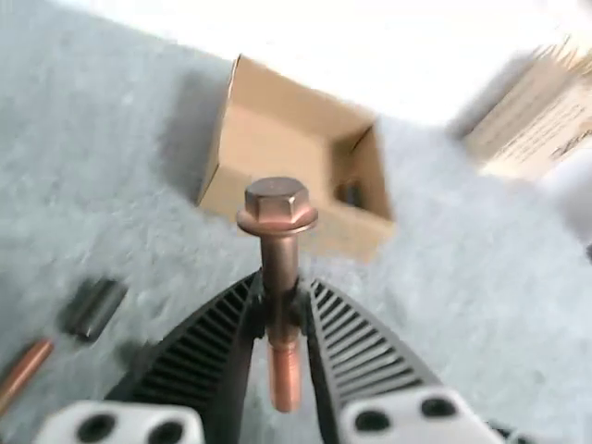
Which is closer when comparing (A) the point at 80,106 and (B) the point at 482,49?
(A) the point at 80,106

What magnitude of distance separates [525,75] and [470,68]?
8.2cm

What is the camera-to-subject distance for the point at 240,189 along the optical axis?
0.29 m

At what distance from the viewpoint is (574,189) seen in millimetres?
765

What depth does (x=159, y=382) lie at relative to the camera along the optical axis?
0.285 ft

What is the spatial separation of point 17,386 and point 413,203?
0.38 meters

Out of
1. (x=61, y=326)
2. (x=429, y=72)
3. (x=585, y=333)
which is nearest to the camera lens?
(x=61, y=326)

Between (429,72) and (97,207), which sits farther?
(429,72)

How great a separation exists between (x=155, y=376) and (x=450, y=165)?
0.54 m

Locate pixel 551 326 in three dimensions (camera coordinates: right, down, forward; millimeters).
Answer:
(270, 111, 443)

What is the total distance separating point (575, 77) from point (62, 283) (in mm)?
570

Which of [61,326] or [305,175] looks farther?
[305,175]

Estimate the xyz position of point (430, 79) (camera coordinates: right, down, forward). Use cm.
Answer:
(17.3, -18.3, 53.9)

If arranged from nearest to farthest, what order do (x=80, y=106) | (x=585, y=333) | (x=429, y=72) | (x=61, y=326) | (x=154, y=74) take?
1. (x=61, y=326)
2. (x=80, y=106)
3. (x=154, y=74)
4. (x=585, y=333)
5. (x=429, y=72)

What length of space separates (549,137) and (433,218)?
241mm

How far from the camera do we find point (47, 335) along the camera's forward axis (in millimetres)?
215

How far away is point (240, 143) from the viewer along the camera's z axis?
0.38 m

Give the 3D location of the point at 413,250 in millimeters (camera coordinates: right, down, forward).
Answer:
(115, 28, 409)

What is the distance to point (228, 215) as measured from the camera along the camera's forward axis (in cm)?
31.5

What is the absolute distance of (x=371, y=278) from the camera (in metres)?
0.36

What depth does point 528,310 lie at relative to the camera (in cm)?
43.9

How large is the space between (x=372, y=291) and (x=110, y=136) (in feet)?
0.78

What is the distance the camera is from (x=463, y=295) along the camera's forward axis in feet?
1.32
